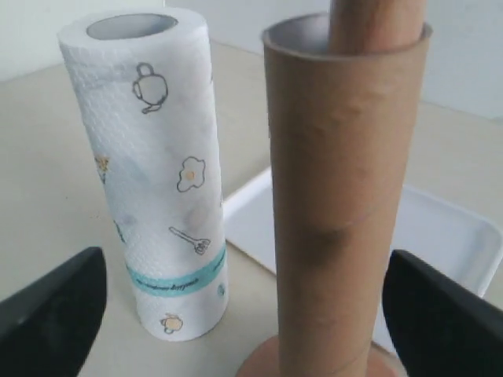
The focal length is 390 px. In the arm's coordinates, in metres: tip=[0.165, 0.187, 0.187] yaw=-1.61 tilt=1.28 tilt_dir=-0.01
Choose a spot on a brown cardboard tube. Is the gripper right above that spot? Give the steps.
Brown cardboard tube: pixel (343, 111)
Spot straight below the gripper: below the picture
Gap right in the picture ≈ 0.030 m
Gap up in the picture ≈ 0.021 m
Picture right, in the arm's axes = (cos(yaw), sin(yaw)) = (cos(-1.61), sin(-1.61)) = (-0.039, -0.999)
Picture up, in the arm's axes = (-sin(yaw), cos(yaw)) = (0.999, -0.039)
Move = gap right × picture right + gap up × picture up = 0.030 × (-0.039, -0.999) + 0.021 × (0.999, -0.039) = (0.020, -0.031) m
New position = tip + move = (0.165, 0.187) + (0.020, -0.031) = (0.185, 0.156) m
Distance to move = √(0.020² + (-0.031)²) = 0.037 m
Lined up (within 0.02 m)? 0.037 ≥ 0.02, so no
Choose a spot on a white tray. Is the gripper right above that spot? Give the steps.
White tray: pixel (448, 236)
Spot straight below the gripper: below the picture
Gap right in the picture ≈ 0.191 m
Gap up in the picture ≈ 0.208 m
Picture right, in the arm's axes = (cos(yaw), sin(yaw)) = (cos(-1.61), sin(-1.61)) = (-0.039, -0.999)
Picture up, in the arm's axes = (-sin(yaw), cos(yaw)) = (0.999, -0.039)
Move = gap right × picture right + gap up × picture up = 0.191 × (-0.039, -0.999) + 0.208 × (0.999, -0.039) = (0.200, -0.199) m
New position = tip + move = (0.165, 0.187) + (0.200, -0.199) = (0.365, -0.012) m
Distance to move = √(0.200² + (-0.199)²) = 0.282 m
Lined up (within 0.02 m)? 0.282 ≥ 0.02, so no
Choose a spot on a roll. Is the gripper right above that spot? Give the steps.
Roll: pixel (138, 63)
Spot straight below the gripper: below the picture
Gap right in the picture ≈ -0.049 m
Gap up in the picture ≈ 0.097 m
Picture right, in the arm's axes = (cos(yaw), sin(yaw)) = (cos(-1.61), sin(-1.61)) = (-0.039, -0.999)
Picture up, in the arm's axes = (-sin(yaw), cos(yaw)) = (0.999, -0.039)
Move = gap right × picture right + gap up × picture up = -0.049 × (-0.039, -0.999) + 0.097 × (0.999, -0.039) = (0.099, 0.045) m
New position = tip + move = (0.165, 0.187) + (0.099, 0.045) = (0.264, 0.232) m
Distance to move = √(0.099² + 0.045²) = 0.109 m
Lined up (within 0.02 m)? 0.109 ≥ 0.02, so no
